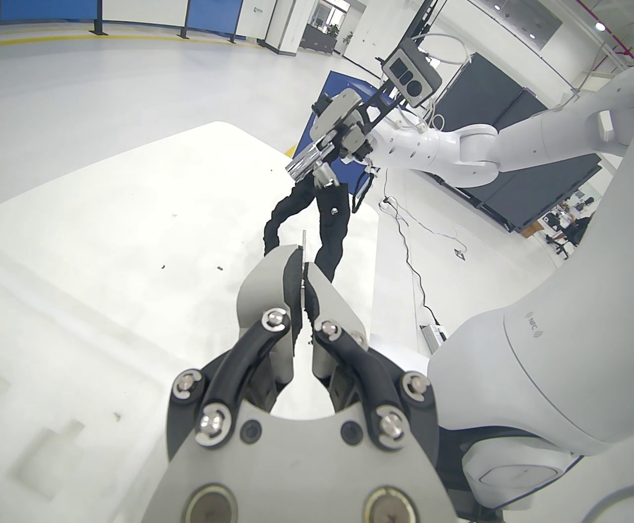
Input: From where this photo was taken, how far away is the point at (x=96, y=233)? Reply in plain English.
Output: Depth: 0.338 m.
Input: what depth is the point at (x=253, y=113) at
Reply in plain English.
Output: Its depth is about 2.480 m.
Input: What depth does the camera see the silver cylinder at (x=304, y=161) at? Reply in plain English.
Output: Around 0.279 m.
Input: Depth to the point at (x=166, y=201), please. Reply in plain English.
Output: 0.432 m or so.
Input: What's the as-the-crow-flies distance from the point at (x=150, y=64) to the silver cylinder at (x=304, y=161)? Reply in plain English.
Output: approx 3.123 m
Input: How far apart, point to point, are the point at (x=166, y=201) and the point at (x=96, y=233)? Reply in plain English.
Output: My estimate is 0.130 m.
